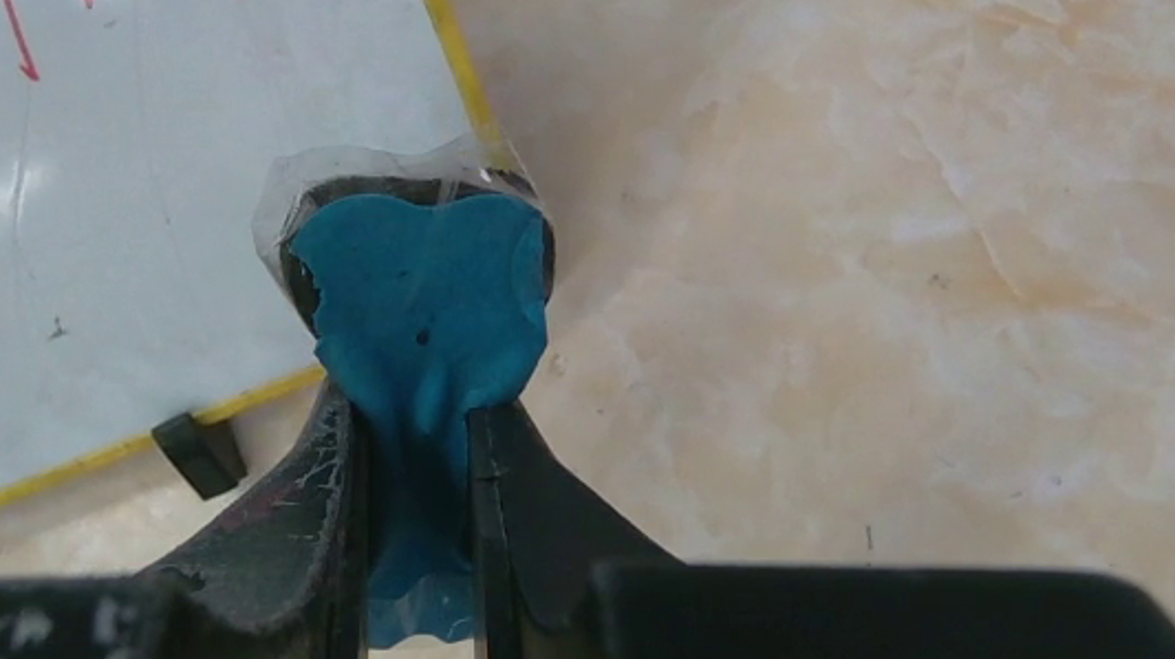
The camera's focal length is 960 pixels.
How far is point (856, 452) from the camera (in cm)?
28.6
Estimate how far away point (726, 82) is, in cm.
33.0
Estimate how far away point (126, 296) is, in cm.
27.1
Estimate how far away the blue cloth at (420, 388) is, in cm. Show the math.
Physical size ≈ 5.7 cm
Endpoints: (417, 205), (425, 632)
Apparent size = √((425 - 417)² + (632 - 205)²) = 427 px
Distance from the camera = focal length × physical size / apparent size = 960 × 5.7 / 427 = 12.8 cm
